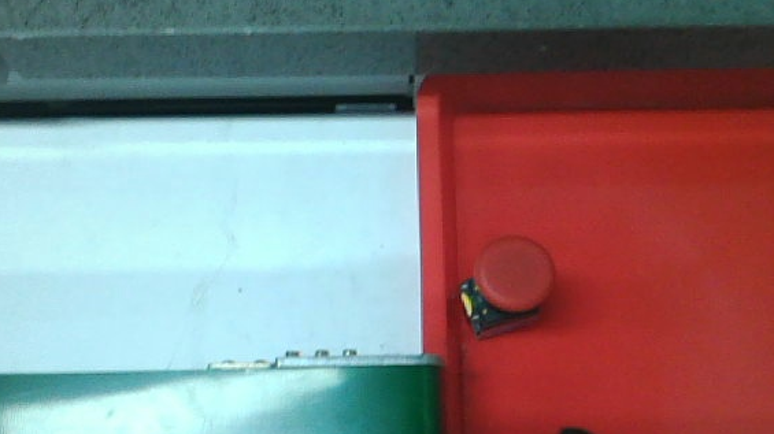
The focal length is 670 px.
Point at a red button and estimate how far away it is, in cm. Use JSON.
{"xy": [513, 269], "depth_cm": 31.8}
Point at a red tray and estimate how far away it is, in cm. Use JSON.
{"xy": [659, 182], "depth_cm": 40.6}
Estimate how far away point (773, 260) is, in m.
0.391
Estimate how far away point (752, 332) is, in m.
0.379
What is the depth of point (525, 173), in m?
0.411
